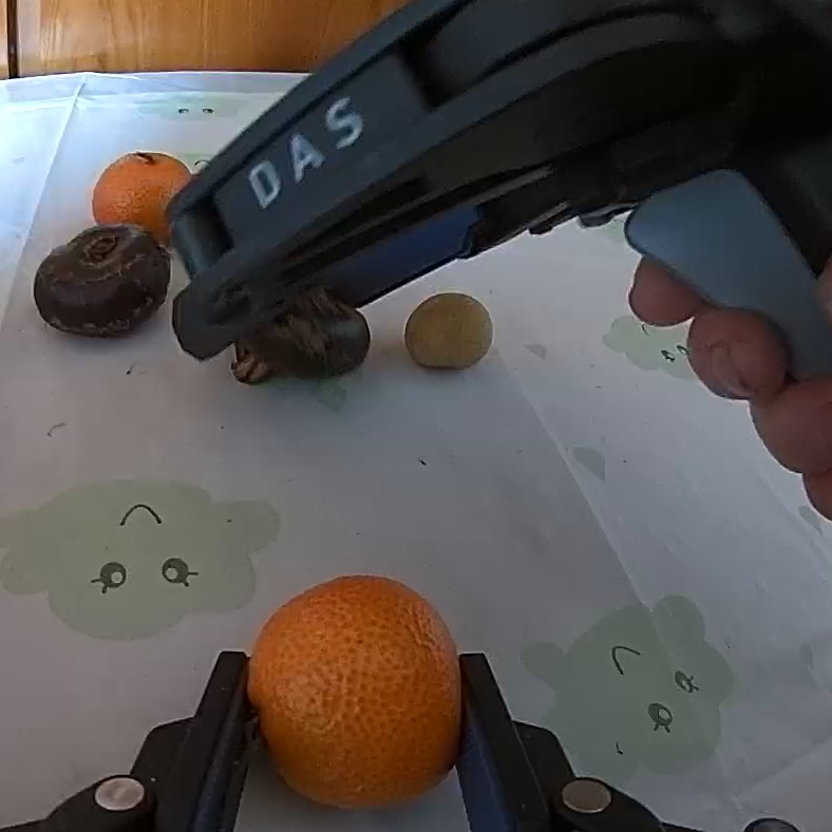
Q1. If the true camera distance of the dark brown round fruit near x=104, y=280 were mistakenly recorded as the distance of the orange near x=356, y=661, would the recorded value for the orange near x=356, y=661 be too low or too high?
A1. Too high

Q2. Suppose a robot drags the dark brown round fruit near x=104, y=280 a little to the right. Relative to the image, is that away from the centre or toward the centre?
A2. Toward the centre

Q3. If a grayscale depth render shows close things white and distant things black, which would be whiter, the orange near x=356, y=661 or the dark brown round fruit near x=104, y=280?
A3. The orange

Q4. Suppose the dark brown round fruit near x=104, y=280 gets packed so it sits right over the orange near x=356, y=661. In the photo, does the dark brown round fruit near x=104, y=280 move left or right?
A4. Right

